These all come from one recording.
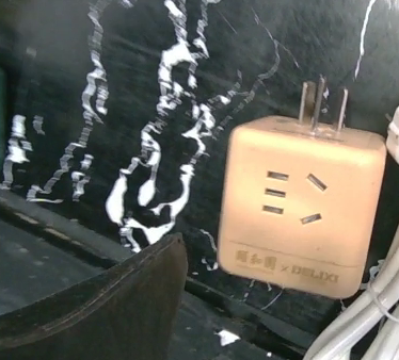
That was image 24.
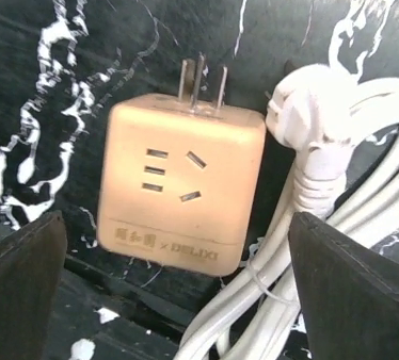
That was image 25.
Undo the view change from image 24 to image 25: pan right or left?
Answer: Left.
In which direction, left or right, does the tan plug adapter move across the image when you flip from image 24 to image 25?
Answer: Left.
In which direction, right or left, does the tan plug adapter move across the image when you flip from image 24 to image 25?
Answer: Left.
